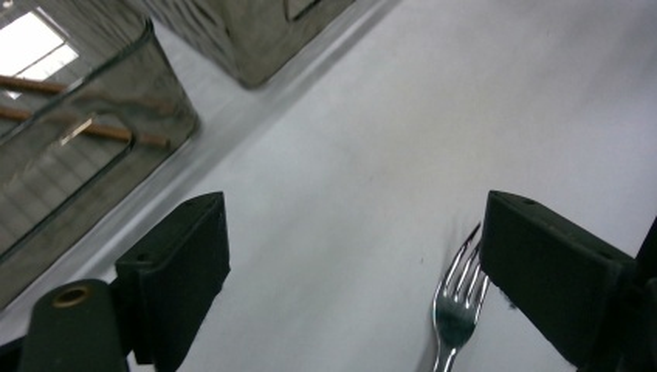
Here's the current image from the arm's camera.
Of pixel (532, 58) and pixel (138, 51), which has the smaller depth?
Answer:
pixel (138, 51)
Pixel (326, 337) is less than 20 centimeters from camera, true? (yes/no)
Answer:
yes
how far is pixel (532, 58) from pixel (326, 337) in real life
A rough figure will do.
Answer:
around 23 centimeters
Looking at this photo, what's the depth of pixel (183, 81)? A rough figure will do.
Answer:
around 21 centimeters
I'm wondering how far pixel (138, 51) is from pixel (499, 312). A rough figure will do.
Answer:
around 21 centimeters
